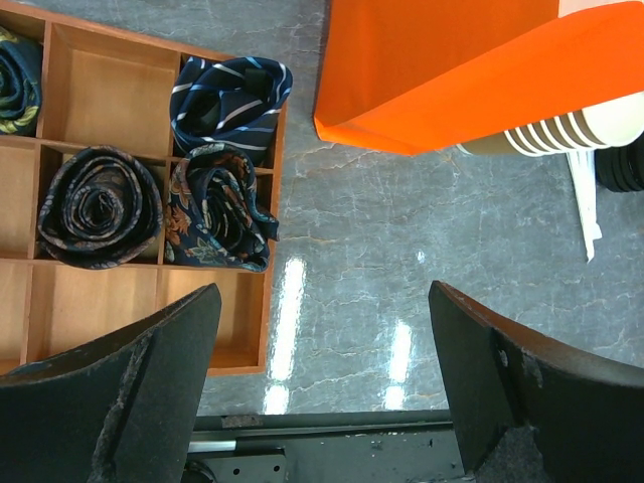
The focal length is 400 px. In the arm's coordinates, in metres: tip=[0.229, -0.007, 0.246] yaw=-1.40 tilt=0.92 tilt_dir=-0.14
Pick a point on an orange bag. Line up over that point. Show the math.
Orange bag: pixel (424, 75)
Spot straight below the gripper: (245, 263)
Gap right in the picture ≈ 0.088 m
Gap up in the picture ≈ 0.117 m
Picture right, in the arm's axes = (cos(yaw), sin(yaw)) = (cos(-1.40), sin(-1.40)) = (0.170, -0.985)
Picture up, in the arm's axes = (-sin(yaw), cos(yaw)) = (0.985, 0.170)
Move = gap right · picture right + gap up · picture up = 0.088 · (0.170, -0.985) + 0.117 · (0.985, 0.170) = (0.130, -0.067) m
New position = tip + move = (0.229, -0.007) + (0.130, -0.067) = (0.359, -0.074) m
Length of the move = √(0.130² + (-0.067)²) = 0.146 m
Lined up already (within 0.02 m)? 0.146 ≥ 0.02, so no
